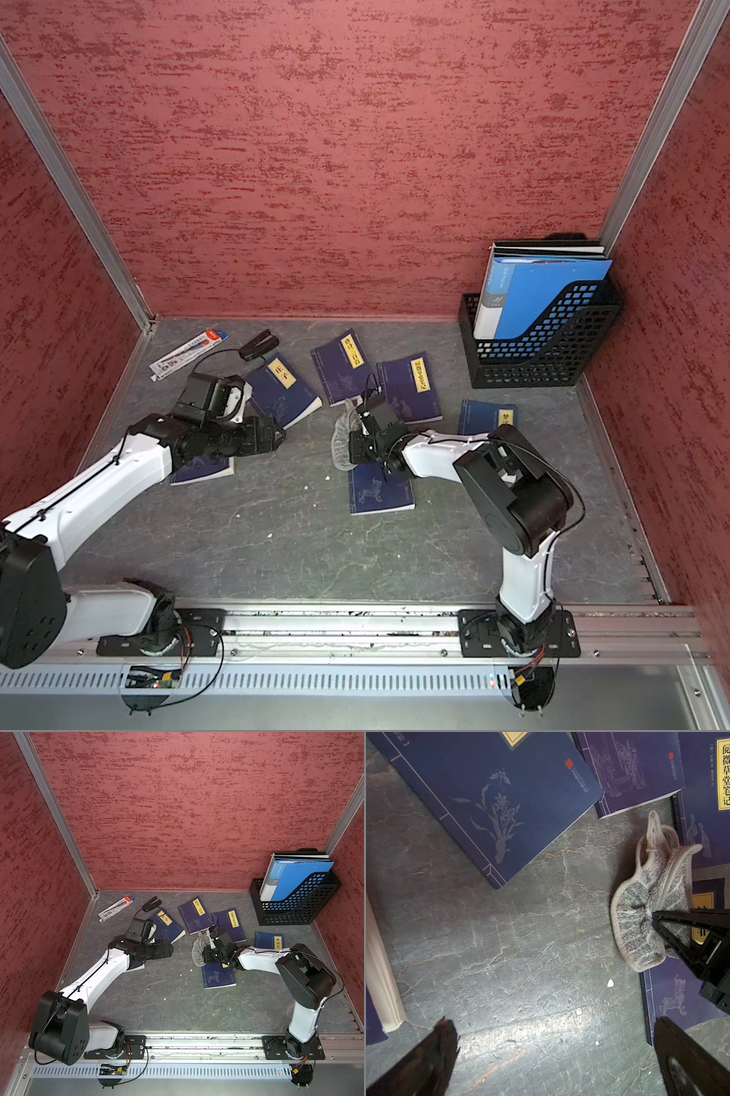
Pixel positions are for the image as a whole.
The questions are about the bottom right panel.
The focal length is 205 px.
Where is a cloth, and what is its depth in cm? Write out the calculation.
Pixel: (639, 921)
Edges: (623, 882), (688, 910)
Span in the image = sqrt((688 - 623)^2 + (910 - 882)^2) = 71 px
True span ≈ 7.6 cm
Distance from the camera = focal length * true span / span in the image = 205 * 7.6 / 71 = 21.9 cm
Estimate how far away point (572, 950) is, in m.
0.224
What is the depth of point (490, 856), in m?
0.181
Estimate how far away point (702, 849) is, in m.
0.302
